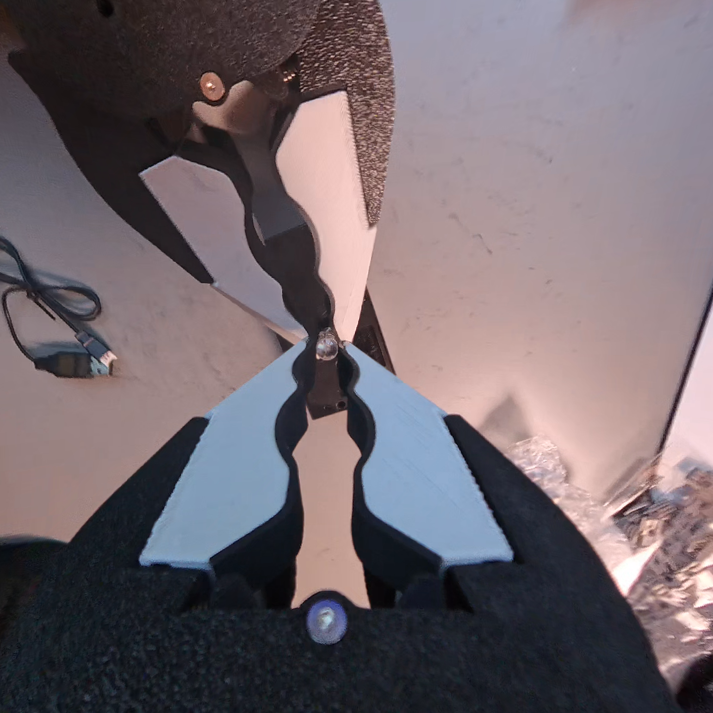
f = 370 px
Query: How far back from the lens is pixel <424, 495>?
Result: Around 7.4 centimeters.
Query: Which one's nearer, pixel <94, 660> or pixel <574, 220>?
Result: Pixel <94, 660>.
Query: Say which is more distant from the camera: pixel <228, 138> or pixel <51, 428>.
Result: Pixel <51, 428>.
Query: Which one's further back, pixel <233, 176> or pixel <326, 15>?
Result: Pixel <233, 176>.
